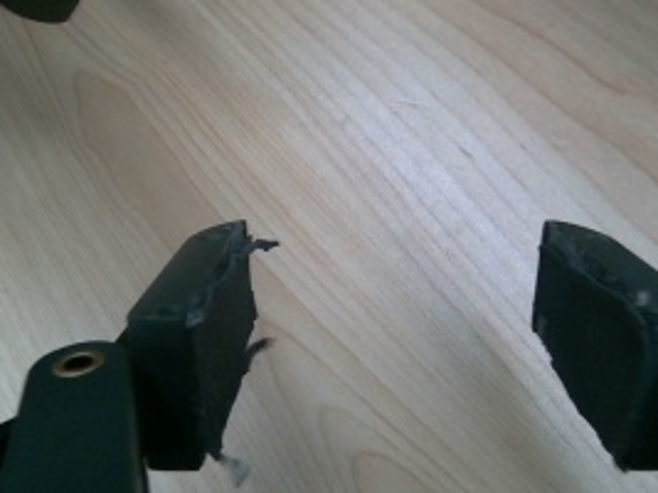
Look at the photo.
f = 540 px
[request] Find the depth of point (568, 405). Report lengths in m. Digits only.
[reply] 0.136
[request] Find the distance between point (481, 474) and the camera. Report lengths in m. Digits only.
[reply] 0.137
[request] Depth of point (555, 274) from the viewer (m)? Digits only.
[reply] 0.088
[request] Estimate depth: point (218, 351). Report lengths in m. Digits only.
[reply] 0.080
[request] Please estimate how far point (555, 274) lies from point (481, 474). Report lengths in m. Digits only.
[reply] 0.072
